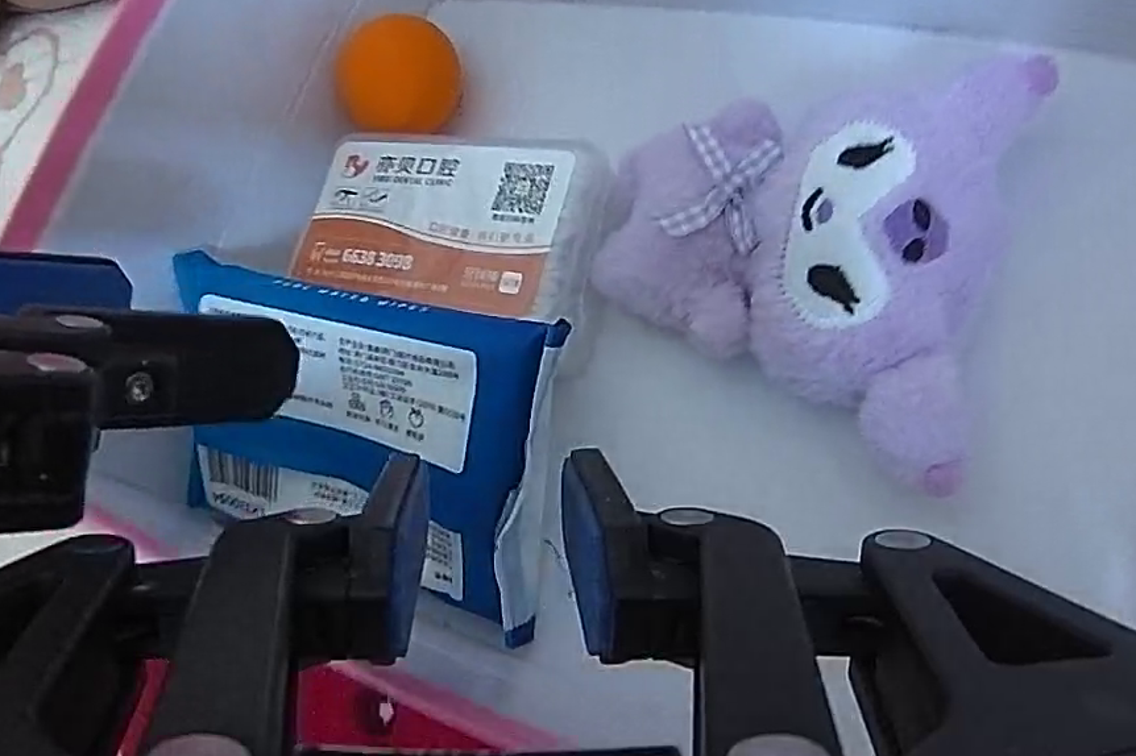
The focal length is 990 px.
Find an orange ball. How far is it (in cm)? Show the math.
Pixel: (399, 66)
Endpoints: (332, 74), (463, 74)
Apparent size = 463 - 332 = 131 px
Physical size ~ 4.2 cm
Distance = focal length * physical size / apparent size = 990 * 4.2 / 131 = 31.7 cm
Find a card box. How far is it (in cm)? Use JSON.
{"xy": [456, 221], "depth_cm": 26.3}
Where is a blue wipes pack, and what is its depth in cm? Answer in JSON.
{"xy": [384, 399], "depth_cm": 24.0}
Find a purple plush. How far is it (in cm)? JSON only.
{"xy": [838, 254], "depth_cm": 20.8}
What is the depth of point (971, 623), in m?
0.078
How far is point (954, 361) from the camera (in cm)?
19.5
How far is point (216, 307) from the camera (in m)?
0.263
